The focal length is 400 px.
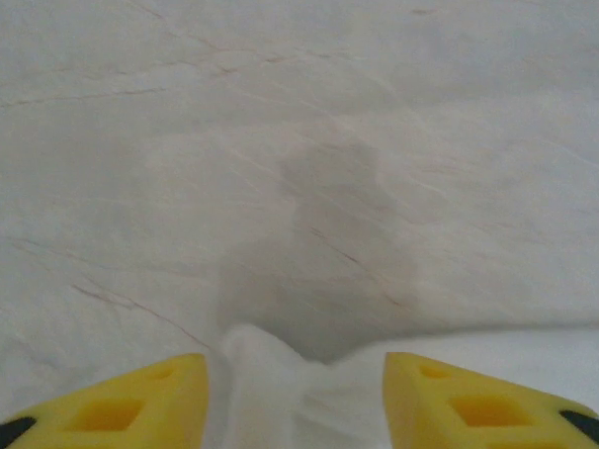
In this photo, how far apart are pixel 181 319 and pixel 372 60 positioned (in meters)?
0.10

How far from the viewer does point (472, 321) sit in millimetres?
124

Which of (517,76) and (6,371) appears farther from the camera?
(6,371)

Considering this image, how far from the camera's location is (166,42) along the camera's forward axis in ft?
0.40

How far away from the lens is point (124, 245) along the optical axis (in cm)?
12.8

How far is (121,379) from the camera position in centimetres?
7.6

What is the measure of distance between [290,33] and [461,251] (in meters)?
0.08

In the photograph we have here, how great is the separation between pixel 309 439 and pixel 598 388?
3.62 inches

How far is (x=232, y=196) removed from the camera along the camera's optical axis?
0.12m

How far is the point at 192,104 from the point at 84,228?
0.177ft

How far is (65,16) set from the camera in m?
0.12

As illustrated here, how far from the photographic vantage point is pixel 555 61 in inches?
4.50

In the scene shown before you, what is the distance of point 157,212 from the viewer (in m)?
0.13

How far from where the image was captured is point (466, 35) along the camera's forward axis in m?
0.12

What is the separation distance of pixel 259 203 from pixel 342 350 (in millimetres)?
54

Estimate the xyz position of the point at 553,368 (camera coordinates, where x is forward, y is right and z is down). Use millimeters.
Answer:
(124, 79, 45)

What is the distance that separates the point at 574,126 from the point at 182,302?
131 mm

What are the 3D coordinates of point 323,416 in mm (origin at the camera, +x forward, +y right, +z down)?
(130, 8, 63)

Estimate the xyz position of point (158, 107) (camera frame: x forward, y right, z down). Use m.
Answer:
(0.123, -0.044, -0.036)
